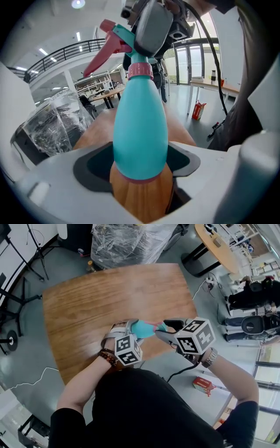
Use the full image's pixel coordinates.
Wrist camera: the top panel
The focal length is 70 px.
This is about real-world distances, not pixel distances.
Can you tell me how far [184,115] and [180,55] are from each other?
4.008 metres

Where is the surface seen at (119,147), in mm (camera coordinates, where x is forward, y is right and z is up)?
(77, -26, -48)

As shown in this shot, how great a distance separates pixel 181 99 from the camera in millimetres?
2072

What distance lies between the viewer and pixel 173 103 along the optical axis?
6.299 ft

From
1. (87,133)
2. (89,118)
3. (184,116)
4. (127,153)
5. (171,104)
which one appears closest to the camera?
(127,153)

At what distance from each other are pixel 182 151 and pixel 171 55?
5173mm

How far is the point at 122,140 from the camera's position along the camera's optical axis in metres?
0.076

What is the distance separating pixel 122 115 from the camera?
7.9 cm

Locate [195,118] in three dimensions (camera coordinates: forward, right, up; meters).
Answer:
(1.120, 1.158, -0.161)

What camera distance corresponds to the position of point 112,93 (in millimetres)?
1363

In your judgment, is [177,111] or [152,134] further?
[177,111]

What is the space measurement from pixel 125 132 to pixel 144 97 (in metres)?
0.046

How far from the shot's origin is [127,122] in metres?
0.075

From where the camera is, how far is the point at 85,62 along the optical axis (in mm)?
2219

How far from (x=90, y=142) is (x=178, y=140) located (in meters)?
0.414

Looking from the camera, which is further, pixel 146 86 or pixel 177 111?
pixel 177 111

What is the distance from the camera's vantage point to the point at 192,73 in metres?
2.856
